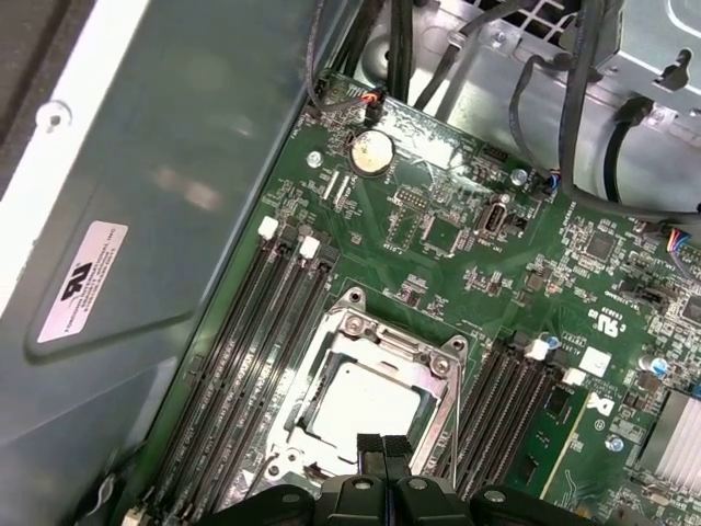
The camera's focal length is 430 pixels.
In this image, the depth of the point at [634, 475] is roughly 8.5in.
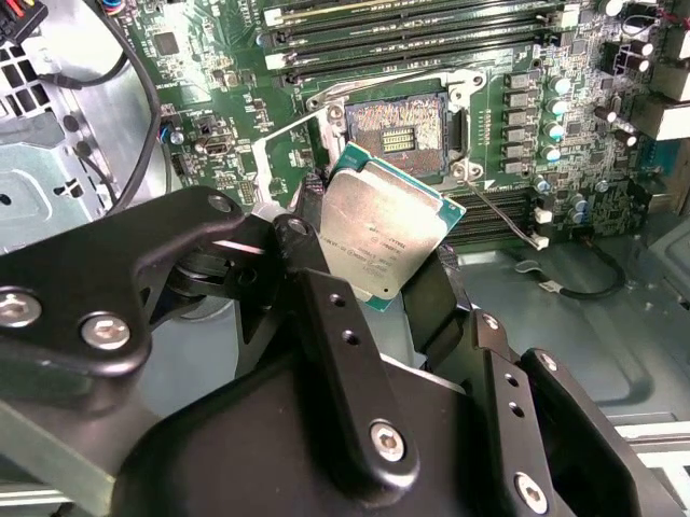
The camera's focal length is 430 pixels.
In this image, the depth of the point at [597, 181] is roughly 10.8in.
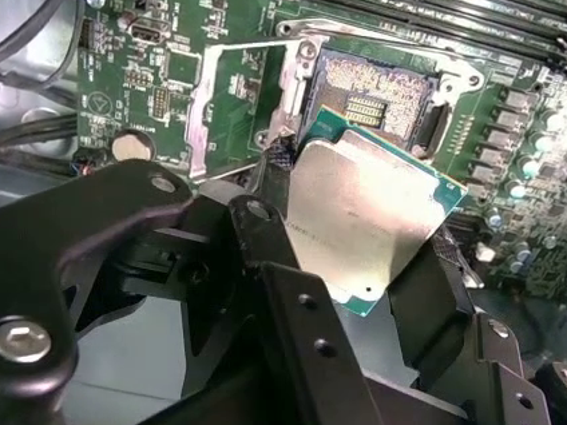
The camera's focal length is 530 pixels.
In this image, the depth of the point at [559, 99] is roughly 10.2in.
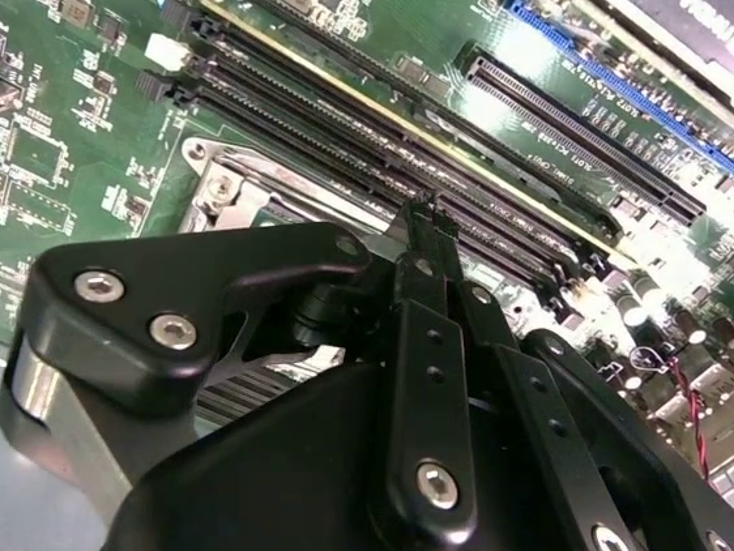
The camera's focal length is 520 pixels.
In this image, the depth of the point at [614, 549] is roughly 2.5in.
